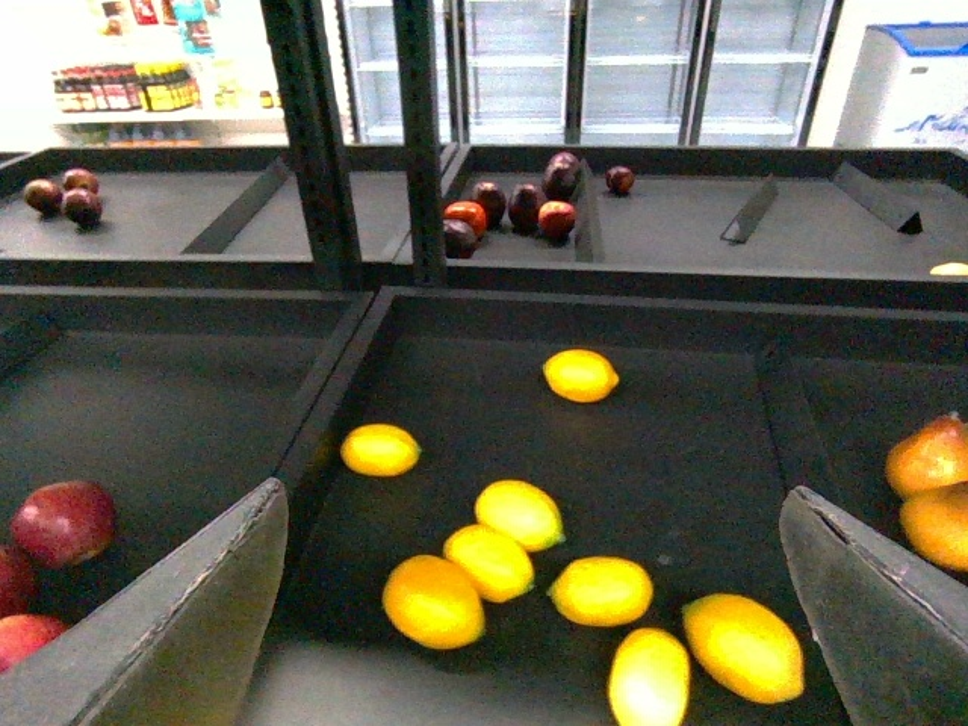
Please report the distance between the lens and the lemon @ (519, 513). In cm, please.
~57.4 centimetres.
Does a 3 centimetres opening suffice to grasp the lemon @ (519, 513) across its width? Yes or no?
No.
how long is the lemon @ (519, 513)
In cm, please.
~8.9 centimetres.
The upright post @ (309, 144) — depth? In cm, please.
~80.1 centimetres.
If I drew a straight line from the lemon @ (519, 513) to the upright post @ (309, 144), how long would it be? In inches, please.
~22.1 inches.
